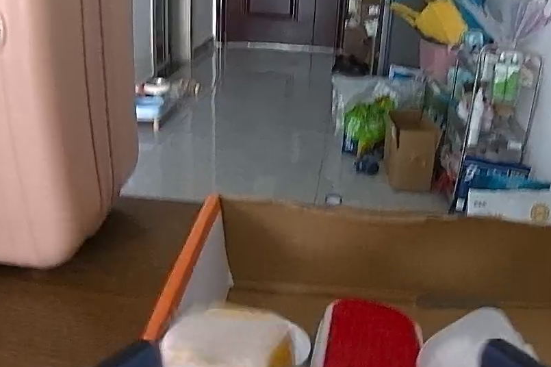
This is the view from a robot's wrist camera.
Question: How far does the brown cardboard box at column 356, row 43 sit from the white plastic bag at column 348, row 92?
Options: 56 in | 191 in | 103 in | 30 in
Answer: 56 in

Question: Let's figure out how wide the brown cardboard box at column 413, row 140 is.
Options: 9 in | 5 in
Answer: 9 in

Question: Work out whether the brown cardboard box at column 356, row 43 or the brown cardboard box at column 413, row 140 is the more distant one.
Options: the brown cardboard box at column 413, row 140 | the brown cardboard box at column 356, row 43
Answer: the brown cardboard box at column 356, row 43

